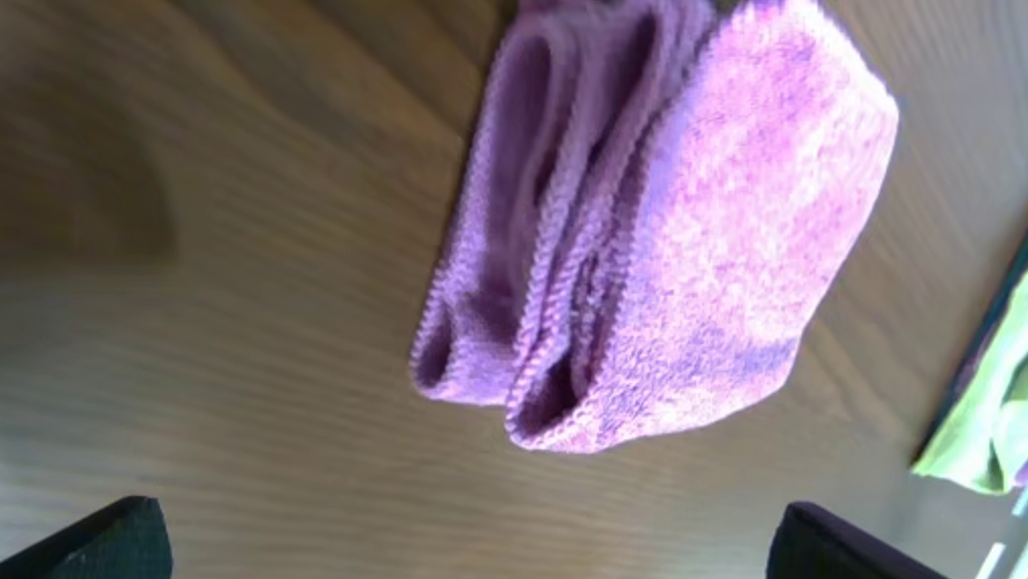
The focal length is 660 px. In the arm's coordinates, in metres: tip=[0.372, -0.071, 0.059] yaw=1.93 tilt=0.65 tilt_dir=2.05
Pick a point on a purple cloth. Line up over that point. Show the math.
Purple cloth: pixel (684, 144)
Going straight down, the gripper lands at: (269, 355)
Error right in the image: about 0.079 m
Error up in the image: about 0.046 m
Image right, in the arm's axes = (cos(yaw), sin(yaw)) = (cos(1.93), sin(1.93)) = (-0.352, 0.936)
Image up, in the arm's axes = (-sin(yaw), cos(yaw)) = (-0.936, -0.352)
Move = error right * image right + error up * image up = 0.079 * (-0.352, 0.936) + 0.046 * (-0.936, -0.352) = (-0.071, 0.058) m
New position = tip + move = (0.372, -0.071) + (-0.071, 0.058) = (0.301, -0.013) m
Length of the move = sqrt((-0.071)^2 + 0.058^2) = 0.092 m
Lined up already (within 0.02 m)? 0.092 >= 0.02, so no
